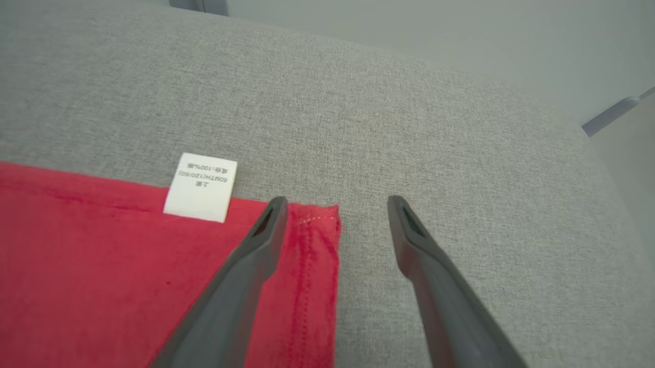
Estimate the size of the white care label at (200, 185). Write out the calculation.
Actual size ≈ 3.1 cm
Opposite edges: (194, 217), (206, 156)
Size in the image = √((206 - 194)² + (217 - 156)²) = 62 px
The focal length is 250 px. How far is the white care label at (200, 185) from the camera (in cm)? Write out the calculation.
Depth = focal length × actual size / size in the image = 250 × 3.1 / 62 = 12.5 cm
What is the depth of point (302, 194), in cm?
14.2
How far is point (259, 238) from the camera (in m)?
0.084
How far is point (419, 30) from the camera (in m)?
0.471
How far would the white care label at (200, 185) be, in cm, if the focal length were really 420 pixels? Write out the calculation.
Depth = focal length × actual size / size in the image = 420 × 3.1 / 62 = 21.0 cm
